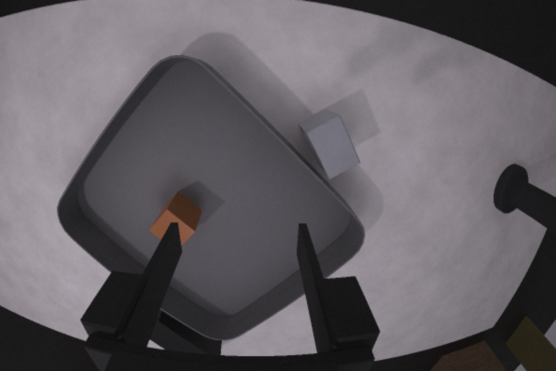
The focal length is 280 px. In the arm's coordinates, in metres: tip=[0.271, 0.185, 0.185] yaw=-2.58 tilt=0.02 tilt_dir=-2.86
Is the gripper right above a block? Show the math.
Block: at (329, 142)
Spot straight below the gripper: (244, 147)
Offset right in the image ≈ 0.084 m
Offset up in the image ≈ 0.018 m
Image right, in the arm's axes = (cos(yaw), sin(yaw)) = (cos(-2.58), sin(-2.58)) = (-0.846, -0.533)
Image up, in the arm's axes = (-sin(yaw), cos(yaw)) = (0.533, -0.846)
Move = offset right * image right + offset up * image up = 0.084 * (-0.846, -0.533) + 0.018 * (0.533, -0.846) = (-0.061, -0.060) m
Target = tip + move = (0.271, 0.185) + (-0.061, -0.060) = (0.210, 0.125) m
Distance to move = sqrt((-0.061)^2 + (-0.060)^2) = 0.086 m
Lined up (within 0.02 m)? 0.086 >= 0.02, so no
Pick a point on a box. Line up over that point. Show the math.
Box: at (182, 337)
Spot straight below the gripper: (244, 147)
Offset right in the image ≈ -0.098 m
Offset up in the image ≈ -0.269 m
Image right, in the arm's axes = (cos(yaw), sin(yaw)) = (cos(-2.58), sin(-2.58)) = (-0.846, -0.533)
Image up, in the arm's axes = (-sin(yaw), cos(yaw)) = (0.533, -0.846)
Move = offset right * image right + offset up * image up = -0.098 * (-0.846, -0.533) + (-0.269) * (0.533, -0.846) = (-0.060, 0.280) m
Target = tip + move = (0.271, 0.185) + (-0.060, 0.280) = (0.211, 0.465) m
Distance to move = sqrt((-0.060)^2 + 0.280^2) = 0.286 m
Lined up already (within 0.02 m)? 0.286 >= 0.02, so no
